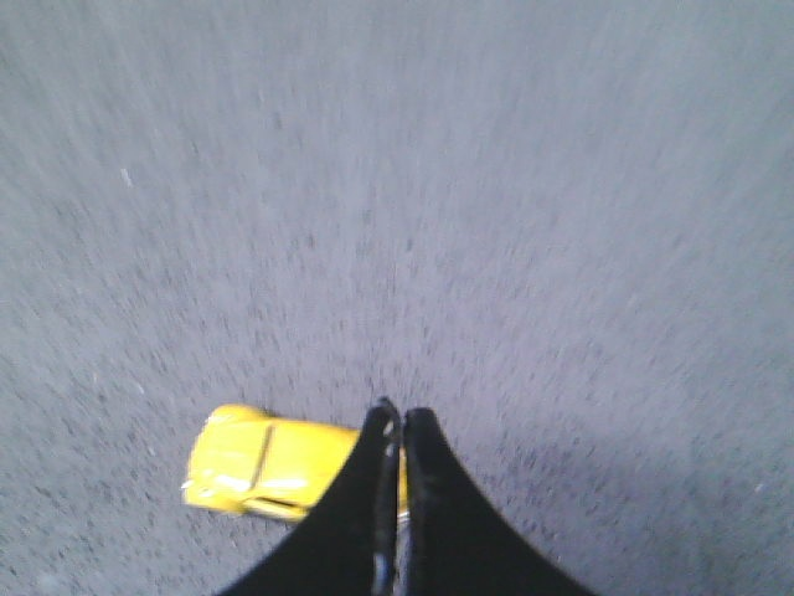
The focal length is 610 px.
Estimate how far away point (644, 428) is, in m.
0.330
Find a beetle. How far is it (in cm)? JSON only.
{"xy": [267, 466], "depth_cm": 26.8}
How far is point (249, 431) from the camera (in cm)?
28.3
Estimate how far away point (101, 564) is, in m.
0.278
